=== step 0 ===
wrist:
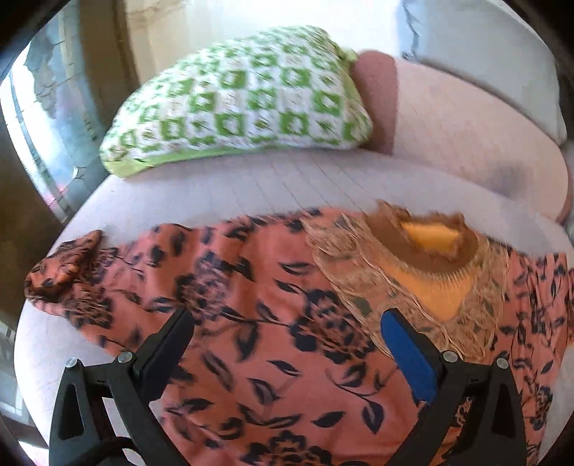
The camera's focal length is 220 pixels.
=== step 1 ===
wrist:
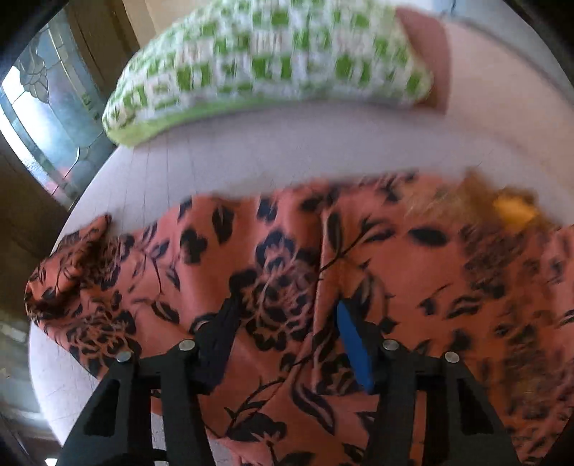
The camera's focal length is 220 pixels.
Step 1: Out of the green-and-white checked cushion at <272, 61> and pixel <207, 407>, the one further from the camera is the green-and-white checked cushion at <272, 61>.
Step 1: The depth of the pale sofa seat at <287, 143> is 6.8 in.
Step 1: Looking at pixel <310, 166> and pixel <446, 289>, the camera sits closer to pixel <446, 289>.
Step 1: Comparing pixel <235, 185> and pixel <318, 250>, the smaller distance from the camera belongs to pixel <318, 250>.
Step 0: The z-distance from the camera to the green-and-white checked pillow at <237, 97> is 10.3 in.
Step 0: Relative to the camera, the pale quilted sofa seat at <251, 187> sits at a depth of 10.8 in.
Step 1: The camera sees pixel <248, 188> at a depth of 5.9 in.
